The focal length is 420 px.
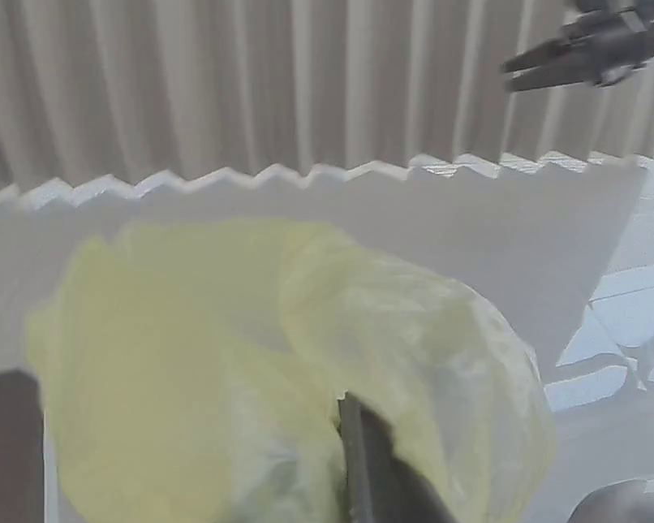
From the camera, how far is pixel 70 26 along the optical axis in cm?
112.9

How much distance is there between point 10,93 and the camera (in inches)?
47.23

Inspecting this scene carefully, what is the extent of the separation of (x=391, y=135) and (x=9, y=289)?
4.517ft

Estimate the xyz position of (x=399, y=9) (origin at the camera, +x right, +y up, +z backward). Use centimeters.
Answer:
(23.6, 78.9, -117.0)

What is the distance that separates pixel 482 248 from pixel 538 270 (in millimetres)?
177

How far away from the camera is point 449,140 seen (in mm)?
1506

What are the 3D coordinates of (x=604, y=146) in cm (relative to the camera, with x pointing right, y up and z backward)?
(123.6, 46.6, -161.5)

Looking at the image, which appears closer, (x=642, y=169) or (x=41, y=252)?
(x=41, y=252)

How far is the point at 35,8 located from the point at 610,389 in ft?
6.336

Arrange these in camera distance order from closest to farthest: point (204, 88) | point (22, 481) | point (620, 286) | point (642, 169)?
point (22, 481), point (620, 286), point (204, 88), point (642, 169)

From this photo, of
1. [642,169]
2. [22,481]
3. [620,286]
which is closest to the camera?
[22,481]

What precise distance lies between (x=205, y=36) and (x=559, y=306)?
133.4 cm

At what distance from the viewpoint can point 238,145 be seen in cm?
144.5

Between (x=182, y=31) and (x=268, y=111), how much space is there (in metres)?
0.406

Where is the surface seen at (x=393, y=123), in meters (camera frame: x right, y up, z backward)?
(0.244, 0.488, -1.447)

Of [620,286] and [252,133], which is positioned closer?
[620,286]

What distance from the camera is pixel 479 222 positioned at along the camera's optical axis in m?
1.325

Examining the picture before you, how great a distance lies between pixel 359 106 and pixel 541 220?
0.736m

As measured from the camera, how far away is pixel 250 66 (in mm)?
1262

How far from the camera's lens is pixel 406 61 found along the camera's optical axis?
1.277 meters

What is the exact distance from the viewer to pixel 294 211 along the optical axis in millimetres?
1384

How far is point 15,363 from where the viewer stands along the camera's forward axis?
89.9cm
